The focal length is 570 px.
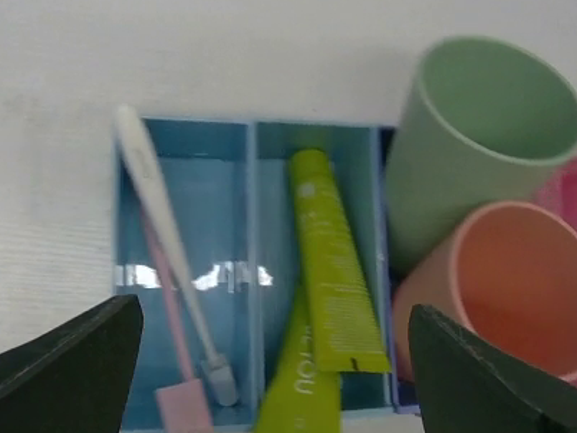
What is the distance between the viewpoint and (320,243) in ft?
1.080

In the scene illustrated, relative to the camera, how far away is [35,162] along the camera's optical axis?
13.95 inches

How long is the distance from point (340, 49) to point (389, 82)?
4.4 centimetres

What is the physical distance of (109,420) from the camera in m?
0.125

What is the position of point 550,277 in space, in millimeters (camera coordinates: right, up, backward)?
(142, -33, -302)

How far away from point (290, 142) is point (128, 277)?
0.131 metres

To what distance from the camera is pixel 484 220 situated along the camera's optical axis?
0.281 meters

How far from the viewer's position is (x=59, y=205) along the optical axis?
35.3 cm

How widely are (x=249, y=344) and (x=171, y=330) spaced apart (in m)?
0.069

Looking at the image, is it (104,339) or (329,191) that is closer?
(104,339)

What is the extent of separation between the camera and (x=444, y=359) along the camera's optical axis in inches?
4.42

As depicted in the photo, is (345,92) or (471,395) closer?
(471,395)

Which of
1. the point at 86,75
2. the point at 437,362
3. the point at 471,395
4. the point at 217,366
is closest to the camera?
the point at 471,395

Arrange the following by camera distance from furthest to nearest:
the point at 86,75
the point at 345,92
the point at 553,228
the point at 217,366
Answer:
the point at 345,92
the point at 86,75
the point at 217,366
the point at 553,228

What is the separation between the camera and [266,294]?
1.211 ft

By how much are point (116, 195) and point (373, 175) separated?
14.3cm

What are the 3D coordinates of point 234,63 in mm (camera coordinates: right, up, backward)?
(-37, 106, -401)

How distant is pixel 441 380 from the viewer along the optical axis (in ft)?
0.375

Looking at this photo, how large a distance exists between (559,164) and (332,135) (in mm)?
137

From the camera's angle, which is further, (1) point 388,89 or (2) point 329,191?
(1) point 388,89

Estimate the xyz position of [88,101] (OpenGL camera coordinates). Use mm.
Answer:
(-130, 75, -370)

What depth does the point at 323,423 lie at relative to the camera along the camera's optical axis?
0.278 meters

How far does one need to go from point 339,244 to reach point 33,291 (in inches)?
7.36
